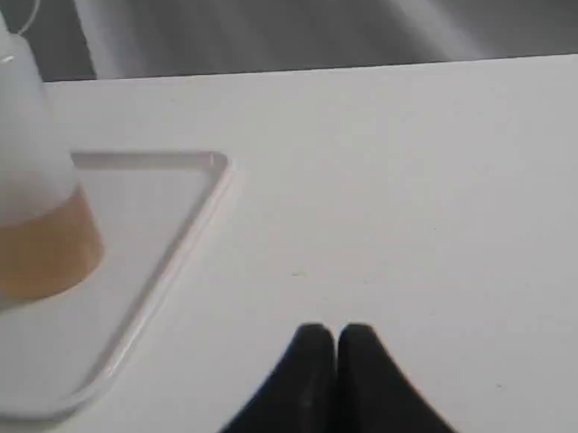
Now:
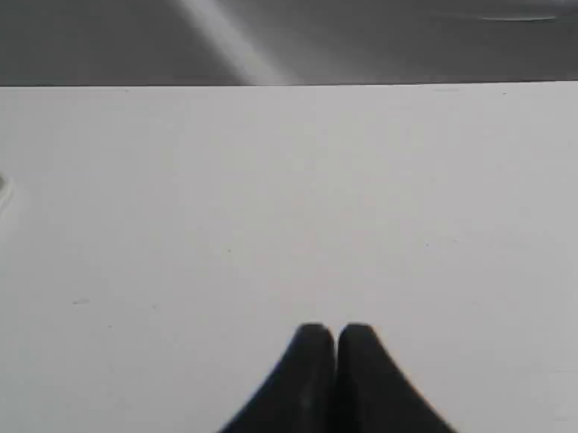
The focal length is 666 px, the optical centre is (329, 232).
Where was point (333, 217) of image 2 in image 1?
[546, 197]
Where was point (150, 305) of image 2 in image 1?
[363, 281]
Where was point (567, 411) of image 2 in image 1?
out of view
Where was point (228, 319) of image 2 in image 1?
[439, 297]
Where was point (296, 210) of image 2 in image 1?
[506, 189]
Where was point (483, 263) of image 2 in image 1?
out of view
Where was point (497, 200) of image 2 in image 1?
out of view
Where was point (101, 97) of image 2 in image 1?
[310, 81]
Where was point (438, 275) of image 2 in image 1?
out of view
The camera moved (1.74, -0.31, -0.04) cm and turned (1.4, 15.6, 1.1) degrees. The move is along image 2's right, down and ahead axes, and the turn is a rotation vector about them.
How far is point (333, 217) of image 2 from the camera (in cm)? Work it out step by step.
Same point in image 1: (546, 197)
Lens distortion: small
Corrected for the turn = (546, 197) rotated by (-1.4, -15.6, -1.1) degrees = (357, 212)
Parallax in x = 357 - 333 = 24 px
Pixels from centre = 357 - 329 = 28 px
Depth = (focal length · move right - pixels from centre · move ahead) / parallax = (666 · 1.74 - 28 · (-0.04)) / 24 = (1158.84 - (-1.12)) / 24 = 1159.96 / 24 = 48.3 cm
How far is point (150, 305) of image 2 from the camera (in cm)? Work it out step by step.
Same point in image 1: (363, 281)
Lens distortion: small
Corrected for the turn = (363, 281) rotated by (-1.4, -15.6, -1.1) degrees = (180, 300)
Parallax in x = 180 - 150 = 30 px
Pixels from centre = 180 - 329 = -149 px
Depth = (focal length · move right - pixels from centre · move ahead) / parallax = (666 · 1.74 - (-149) · (-0.04)) / 30 = (1158.84 - 5.96) / 30 = 1152.88 / 30 = 38.4 cm
